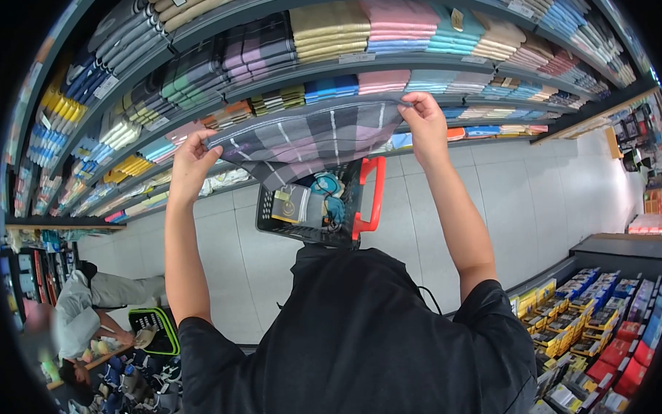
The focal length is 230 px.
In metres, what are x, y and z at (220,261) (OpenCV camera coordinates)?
(-0.929, 0.439, 1.674)

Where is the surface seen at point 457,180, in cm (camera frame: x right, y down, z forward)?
(20.8, -4.6, 32.7)

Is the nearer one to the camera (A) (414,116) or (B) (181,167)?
(B) (181,167)

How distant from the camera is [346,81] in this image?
0.712 metres

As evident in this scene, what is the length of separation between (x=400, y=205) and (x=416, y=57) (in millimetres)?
1137

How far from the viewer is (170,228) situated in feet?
0.945

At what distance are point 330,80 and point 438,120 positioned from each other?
534 millimetres

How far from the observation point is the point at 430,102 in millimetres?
311

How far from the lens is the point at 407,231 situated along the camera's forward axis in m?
1.552

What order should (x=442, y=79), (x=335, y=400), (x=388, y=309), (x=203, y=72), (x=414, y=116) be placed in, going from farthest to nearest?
(x=442, y=79) > (x=203, y=72) > (x=414, y=116) > (x=388, y=309) > (x=335, y=400)

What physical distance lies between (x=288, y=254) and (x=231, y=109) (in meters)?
1.091

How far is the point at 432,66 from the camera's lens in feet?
1.982

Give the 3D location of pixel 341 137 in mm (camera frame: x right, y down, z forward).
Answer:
(21, -138, 433)

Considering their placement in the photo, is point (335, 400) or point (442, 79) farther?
point (442, 79)

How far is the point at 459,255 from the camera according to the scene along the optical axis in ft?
1.180

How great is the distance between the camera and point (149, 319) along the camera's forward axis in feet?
4.861

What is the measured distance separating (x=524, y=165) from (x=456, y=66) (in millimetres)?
1648

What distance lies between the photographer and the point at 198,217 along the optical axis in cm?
172.8

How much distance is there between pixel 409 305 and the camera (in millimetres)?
289

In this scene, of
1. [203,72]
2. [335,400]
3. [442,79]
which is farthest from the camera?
[442,79]

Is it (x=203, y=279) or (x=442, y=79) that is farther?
(x=442, y=79)

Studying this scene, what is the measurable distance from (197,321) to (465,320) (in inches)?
17.21

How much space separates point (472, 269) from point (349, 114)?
1.165ft
